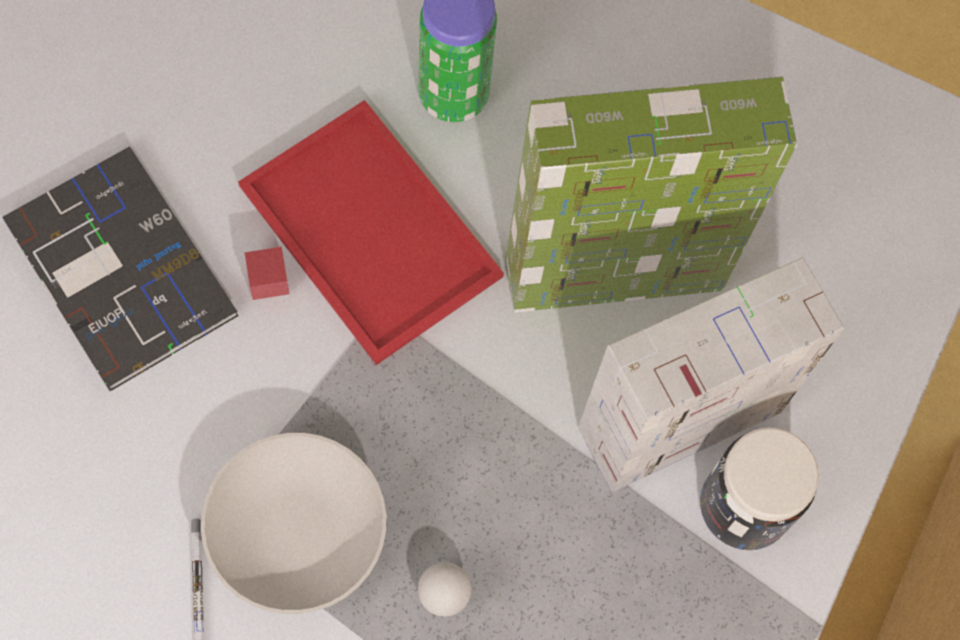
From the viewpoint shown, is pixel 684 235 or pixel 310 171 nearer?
pixel 684 235

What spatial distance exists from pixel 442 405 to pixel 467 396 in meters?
0.023

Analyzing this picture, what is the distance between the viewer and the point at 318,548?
1.380 metres

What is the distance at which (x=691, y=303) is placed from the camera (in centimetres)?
147.4

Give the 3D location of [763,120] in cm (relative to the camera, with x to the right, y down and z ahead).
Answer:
(20.2, -14.2, 120.5)

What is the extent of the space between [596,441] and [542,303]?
138 millimetres

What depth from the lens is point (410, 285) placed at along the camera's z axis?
4.796ft

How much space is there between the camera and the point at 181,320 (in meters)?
1.434

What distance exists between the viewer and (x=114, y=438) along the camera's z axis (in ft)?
4.626

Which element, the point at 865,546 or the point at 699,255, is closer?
the point at 699,255

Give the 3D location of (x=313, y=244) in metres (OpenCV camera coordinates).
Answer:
(-0.145, -0.066, 1.471)

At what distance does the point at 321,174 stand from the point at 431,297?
5.93 inches

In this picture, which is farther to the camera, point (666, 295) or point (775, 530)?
point (666, 295)

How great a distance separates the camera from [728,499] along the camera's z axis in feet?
4.322

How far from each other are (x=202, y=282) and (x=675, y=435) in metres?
0.430

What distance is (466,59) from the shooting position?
55.40 inches

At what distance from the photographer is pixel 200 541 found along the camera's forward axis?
4.523 ft

